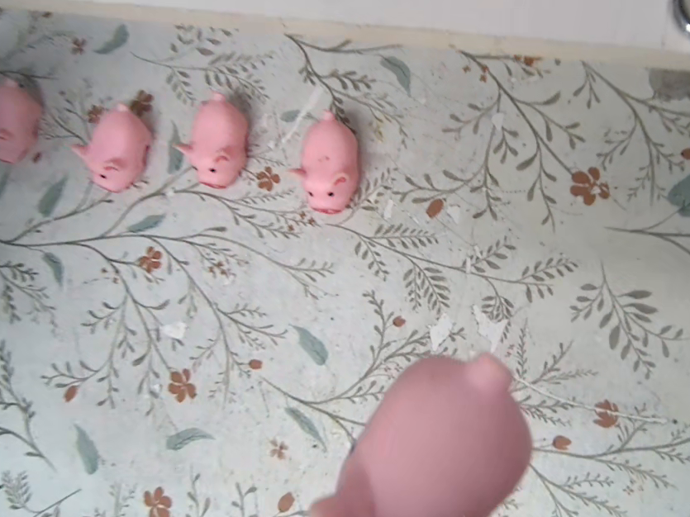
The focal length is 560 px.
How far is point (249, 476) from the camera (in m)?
0.31
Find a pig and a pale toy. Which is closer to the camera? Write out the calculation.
Pig: at (437, 461), depth ≈ 8.1 cm
Pale toy: at (112, 154), depth ≈ 33.0 cm
Depths: 8.1 < 33.0
Closer to the camera: pig
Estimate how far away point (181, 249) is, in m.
0.34
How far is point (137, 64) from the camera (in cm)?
36.5
